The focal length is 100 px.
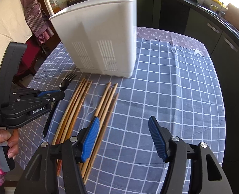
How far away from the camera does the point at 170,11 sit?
0.792 meters

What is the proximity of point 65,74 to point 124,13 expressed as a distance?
244 millimetres

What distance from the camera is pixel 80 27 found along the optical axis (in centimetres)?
12.7

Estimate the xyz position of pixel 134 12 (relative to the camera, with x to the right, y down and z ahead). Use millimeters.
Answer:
(19, -120, 109)

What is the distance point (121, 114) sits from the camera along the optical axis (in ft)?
0.658

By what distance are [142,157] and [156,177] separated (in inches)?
1.95

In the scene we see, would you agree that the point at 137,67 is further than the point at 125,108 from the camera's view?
Yes

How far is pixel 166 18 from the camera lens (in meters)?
0.950

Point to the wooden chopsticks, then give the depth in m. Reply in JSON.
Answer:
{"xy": [78, 107], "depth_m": 0.214}

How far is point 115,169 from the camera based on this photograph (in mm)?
155

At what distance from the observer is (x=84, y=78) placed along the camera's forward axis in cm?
24.9

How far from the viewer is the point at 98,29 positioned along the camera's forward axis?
12.7 cm

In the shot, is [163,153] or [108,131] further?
[108,131]

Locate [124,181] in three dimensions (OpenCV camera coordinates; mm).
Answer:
(7, 154, 141)

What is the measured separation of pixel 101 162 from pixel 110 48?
0.204 m

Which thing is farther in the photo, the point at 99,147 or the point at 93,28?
the point at 99,147

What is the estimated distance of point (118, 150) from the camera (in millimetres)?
170

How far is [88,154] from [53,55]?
0.417 metres
